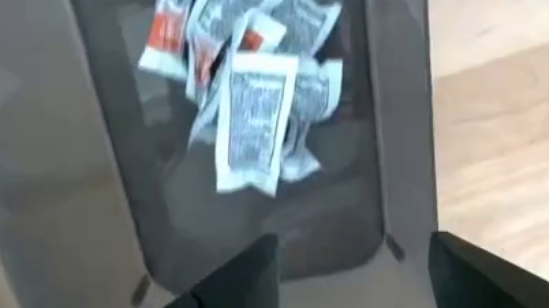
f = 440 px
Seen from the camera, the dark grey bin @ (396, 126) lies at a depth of 20 cm.
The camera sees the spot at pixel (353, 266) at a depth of 22 cm.
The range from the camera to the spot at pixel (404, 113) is 20 cm.
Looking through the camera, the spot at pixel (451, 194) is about 22 cm away.
